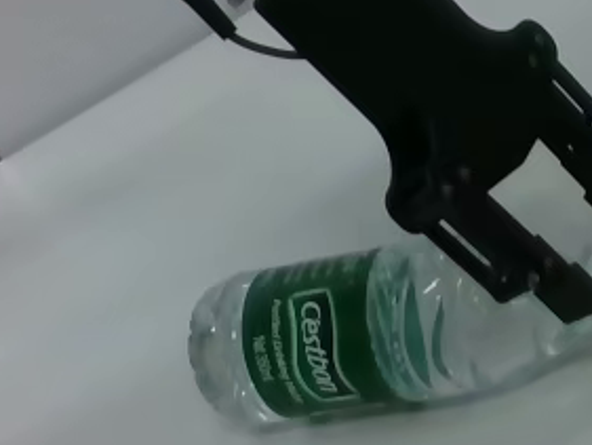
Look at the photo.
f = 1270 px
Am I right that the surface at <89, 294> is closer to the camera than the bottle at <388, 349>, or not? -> no
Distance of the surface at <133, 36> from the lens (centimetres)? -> around 95.9 centimetres
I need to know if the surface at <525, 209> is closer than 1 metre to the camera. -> yes
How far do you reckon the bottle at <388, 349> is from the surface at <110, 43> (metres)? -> around 0.560 metres
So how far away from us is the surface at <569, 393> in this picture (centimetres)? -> around 45.0 centimetres
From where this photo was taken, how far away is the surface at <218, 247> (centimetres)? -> around 67.6 centimetres
